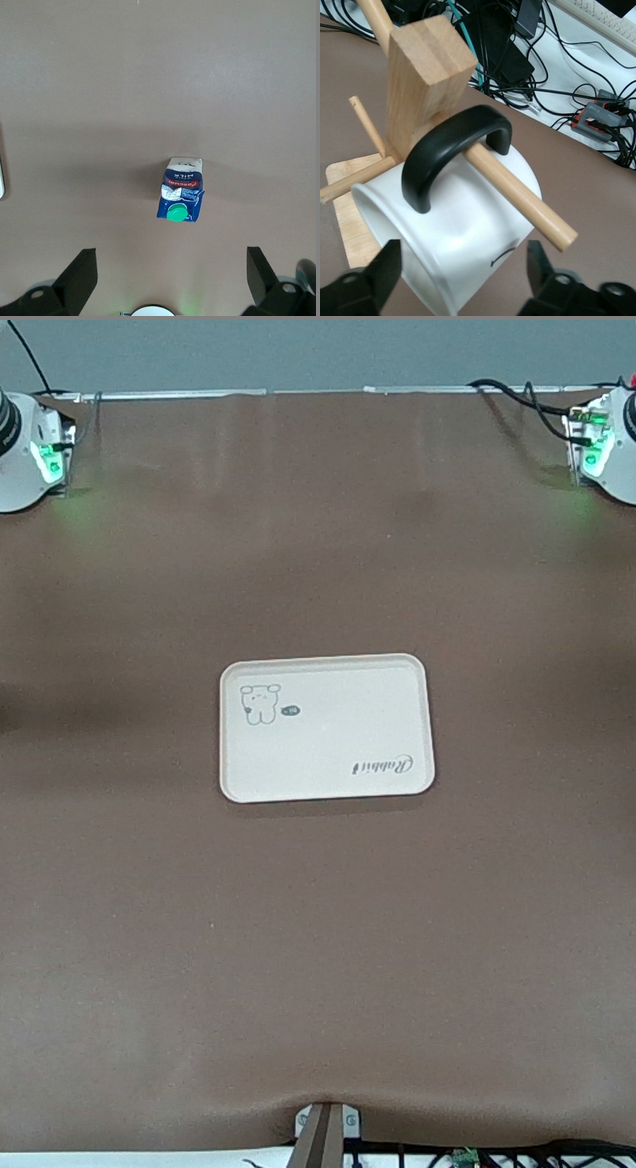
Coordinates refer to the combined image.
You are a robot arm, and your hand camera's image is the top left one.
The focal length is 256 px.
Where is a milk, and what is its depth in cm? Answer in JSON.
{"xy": [182, 189], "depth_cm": 41.5}
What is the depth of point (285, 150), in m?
0.601
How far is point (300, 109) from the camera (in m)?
0.579
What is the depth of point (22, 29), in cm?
53.9
